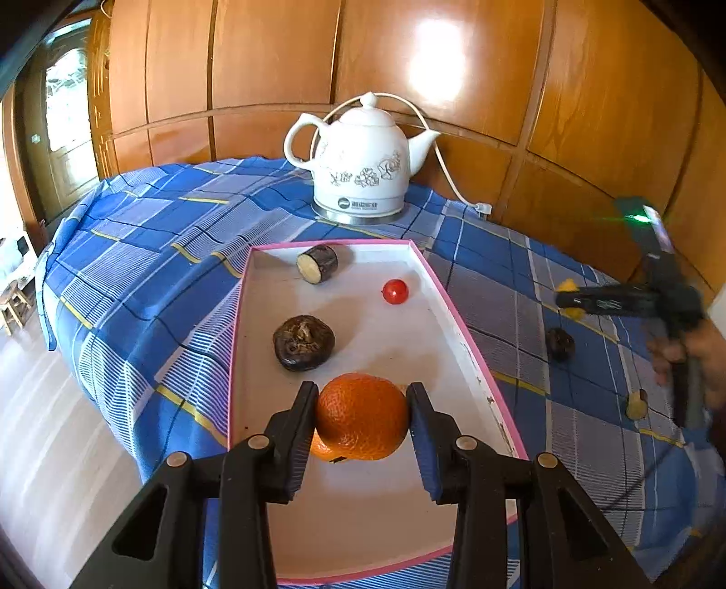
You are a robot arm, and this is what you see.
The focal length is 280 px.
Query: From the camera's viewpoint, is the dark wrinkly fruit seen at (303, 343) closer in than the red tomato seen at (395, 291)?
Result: Yes.
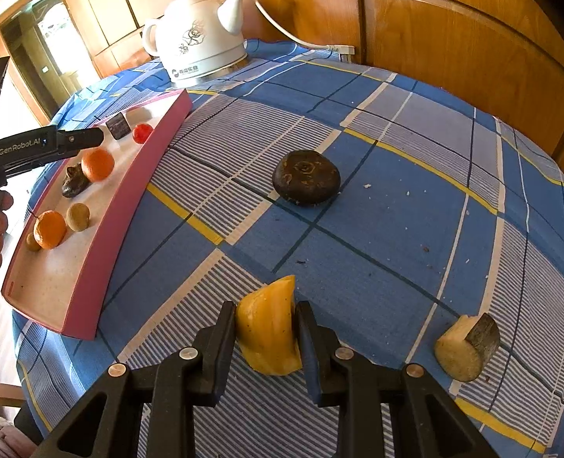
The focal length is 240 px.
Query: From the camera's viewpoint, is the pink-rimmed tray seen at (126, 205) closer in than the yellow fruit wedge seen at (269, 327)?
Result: No.
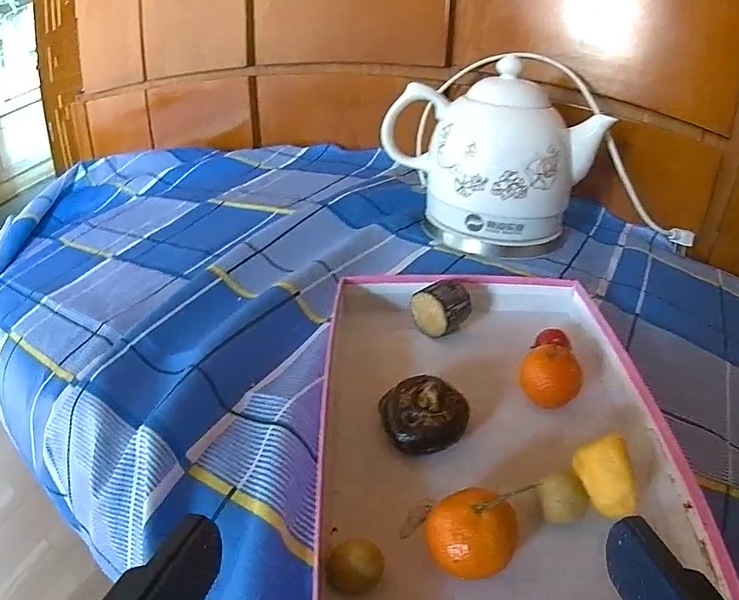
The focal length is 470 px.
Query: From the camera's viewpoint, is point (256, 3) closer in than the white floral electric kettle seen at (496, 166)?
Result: No.
